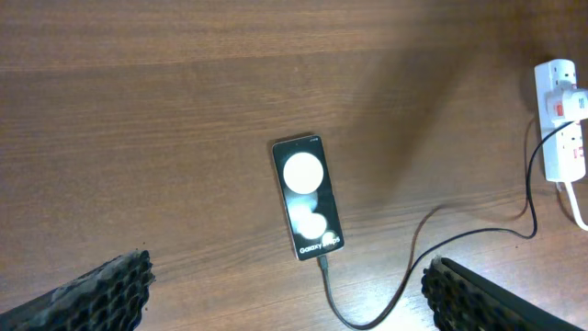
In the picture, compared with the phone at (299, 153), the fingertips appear lower.
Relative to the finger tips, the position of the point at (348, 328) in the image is lower.
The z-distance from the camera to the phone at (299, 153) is 41 cm.
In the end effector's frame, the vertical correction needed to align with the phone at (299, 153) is 9 cm down.
